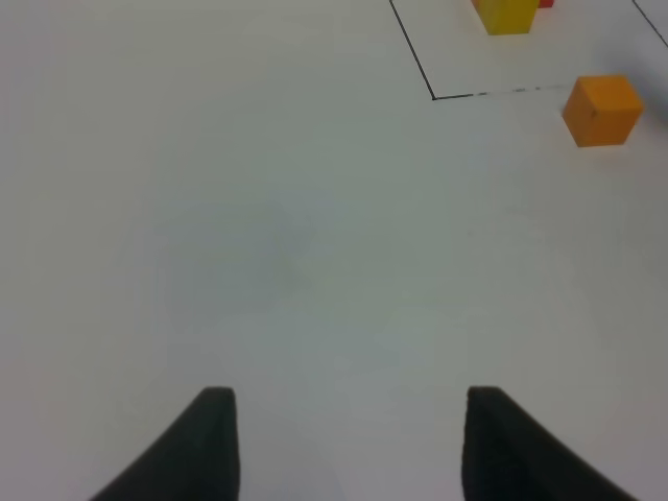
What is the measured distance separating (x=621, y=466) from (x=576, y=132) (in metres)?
0.279

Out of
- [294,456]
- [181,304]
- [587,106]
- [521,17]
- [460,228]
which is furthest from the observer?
[521,17]

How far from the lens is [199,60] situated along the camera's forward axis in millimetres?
565

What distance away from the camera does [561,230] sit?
18.41 inches

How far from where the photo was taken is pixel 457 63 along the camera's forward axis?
1.913 ft

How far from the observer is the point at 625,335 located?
414mm

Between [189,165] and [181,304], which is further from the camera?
[189,165]

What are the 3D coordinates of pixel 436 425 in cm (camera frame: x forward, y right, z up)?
(36.9, 5.6, -9.9)

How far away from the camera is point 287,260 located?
0.437 metres

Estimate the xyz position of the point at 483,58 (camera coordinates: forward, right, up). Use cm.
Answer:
(58.9, 13.3, 18.1)

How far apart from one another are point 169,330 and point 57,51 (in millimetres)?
310

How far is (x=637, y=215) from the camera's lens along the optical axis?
480mm

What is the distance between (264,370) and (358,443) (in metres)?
0.072

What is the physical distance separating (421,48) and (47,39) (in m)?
0.337

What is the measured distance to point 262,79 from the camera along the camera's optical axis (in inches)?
21.80

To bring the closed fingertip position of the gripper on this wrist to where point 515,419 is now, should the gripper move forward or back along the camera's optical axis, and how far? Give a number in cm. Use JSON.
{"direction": "back", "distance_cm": 2.0}

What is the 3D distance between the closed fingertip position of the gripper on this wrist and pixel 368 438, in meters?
0.250

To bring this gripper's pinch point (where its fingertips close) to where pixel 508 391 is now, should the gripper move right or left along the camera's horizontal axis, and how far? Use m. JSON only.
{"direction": "right", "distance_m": 0.099}

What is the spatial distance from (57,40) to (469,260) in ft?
1.354

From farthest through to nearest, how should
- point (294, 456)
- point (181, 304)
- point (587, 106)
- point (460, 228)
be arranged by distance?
point (587, 106)
point (460, 228)
point (181, 304)
point (294, 456)

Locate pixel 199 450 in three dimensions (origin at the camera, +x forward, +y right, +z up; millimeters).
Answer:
(95, -21, -29)

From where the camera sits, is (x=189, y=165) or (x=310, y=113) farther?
(x=310, y=113)

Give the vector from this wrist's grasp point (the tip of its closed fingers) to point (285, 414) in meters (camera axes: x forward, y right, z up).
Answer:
(0.244, -0.035, -0.063)

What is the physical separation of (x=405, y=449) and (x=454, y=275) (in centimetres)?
13.0

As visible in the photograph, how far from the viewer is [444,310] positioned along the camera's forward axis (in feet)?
1.374

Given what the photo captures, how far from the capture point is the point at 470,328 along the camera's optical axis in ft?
1.349
